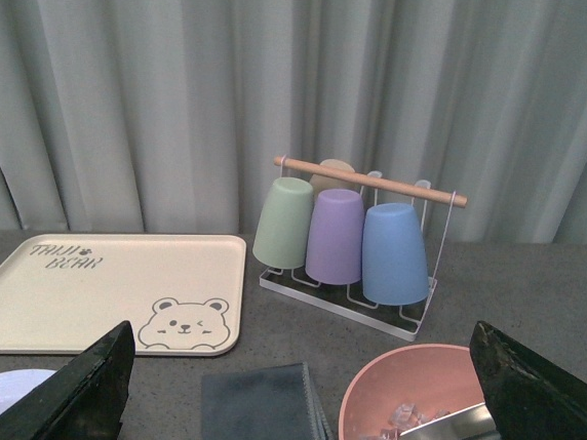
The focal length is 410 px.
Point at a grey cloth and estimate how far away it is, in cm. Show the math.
Pixel: (266, 432)
Edge pixels: (202, 435), (325, 418)
Size in the image = √((325 − 202)² + (435 − 418)²) = 124 px
Actual size ≈ 12.2 cm
Depth = focal length × actual size ÷ size in the image = 410 × 12.2 ÷ 124 = 40.3 cm
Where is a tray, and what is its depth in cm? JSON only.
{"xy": [63, 288], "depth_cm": 60.4}
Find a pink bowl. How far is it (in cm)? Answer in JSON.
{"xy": [430, 375], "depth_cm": 38.0}
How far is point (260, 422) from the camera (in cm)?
40.5
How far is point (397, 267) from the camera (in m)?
0.465
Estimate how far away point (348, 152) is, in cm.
67.6
